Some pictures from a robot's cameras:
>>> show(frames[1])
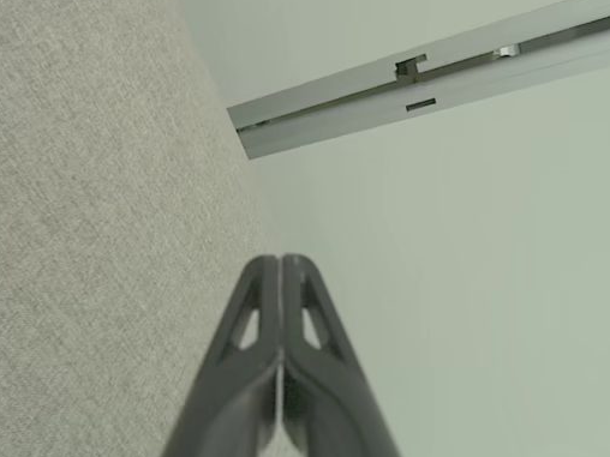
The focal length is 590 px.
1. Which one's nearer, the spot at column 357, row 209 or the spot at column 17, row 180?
the spot at column 17, row 180
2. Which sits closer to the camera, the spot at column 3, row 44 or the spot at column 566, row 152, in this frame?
the spot at column 3, row 44
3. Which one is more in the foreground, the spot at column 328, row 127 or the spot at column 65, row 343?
the spot at column 65, row 343
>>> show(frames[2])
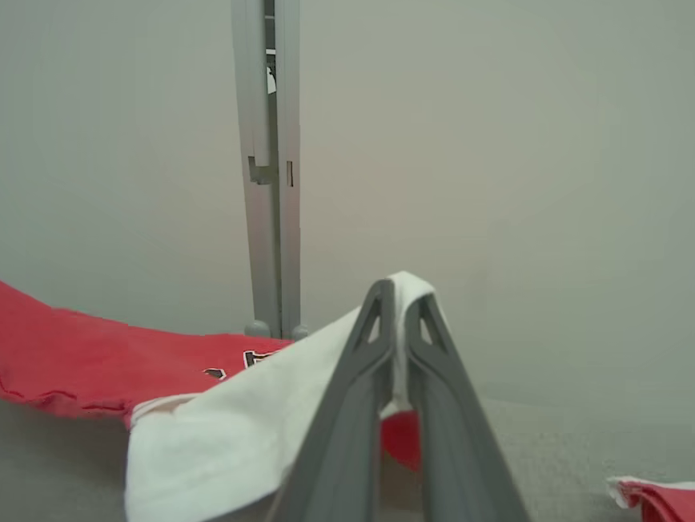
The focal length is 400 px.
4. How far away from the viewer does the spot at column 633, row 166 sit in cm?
46.9cm
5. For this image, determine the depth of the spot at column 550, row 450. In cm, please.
27.2cm
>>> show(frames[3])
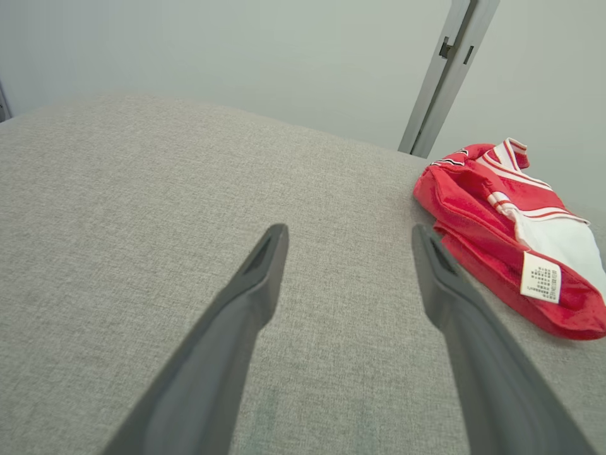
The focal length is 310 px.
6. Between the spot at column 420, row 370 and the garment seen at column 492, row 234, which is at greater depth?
the garment seen at column 492, row 234
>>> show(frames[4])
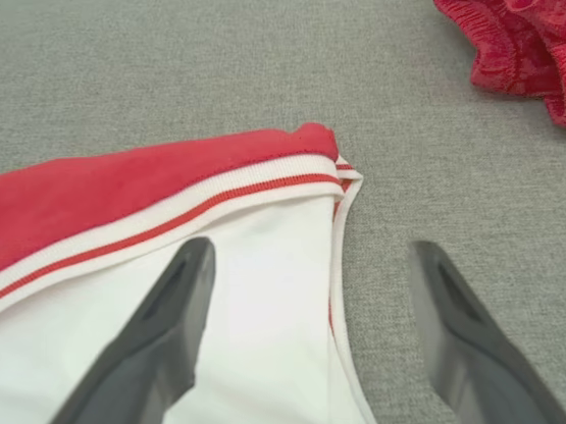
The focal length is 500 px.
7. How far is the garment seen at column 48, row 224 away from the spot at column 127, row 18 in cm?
17.5cm
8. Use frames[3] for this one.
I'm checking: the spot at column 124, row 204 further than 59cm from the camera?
no
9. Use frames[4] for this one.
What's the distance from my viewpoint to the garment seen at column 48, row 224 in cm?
17.8cm
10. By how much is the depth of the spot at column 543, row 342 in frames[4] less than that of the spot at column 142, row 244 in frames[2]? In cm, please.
48.3cm
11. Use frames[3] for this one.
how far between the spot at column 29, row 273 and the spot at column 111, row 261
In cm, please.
4.3cm
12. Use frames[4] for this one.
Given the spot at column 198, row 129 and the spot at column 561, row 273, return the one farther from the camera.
the spot at column 198, row 129
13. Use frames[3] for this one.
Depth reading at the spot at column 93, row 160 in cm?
28.2cm
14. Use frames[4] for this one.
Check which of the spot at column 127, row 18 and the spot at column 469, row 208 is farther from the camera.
the spot at column 127, row 18
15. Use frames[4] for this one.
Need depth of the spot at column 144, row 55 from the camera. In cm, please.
27.2cm
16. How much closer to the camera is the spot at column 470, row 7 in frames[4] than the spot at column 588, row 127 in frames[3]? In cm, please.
34.8cm
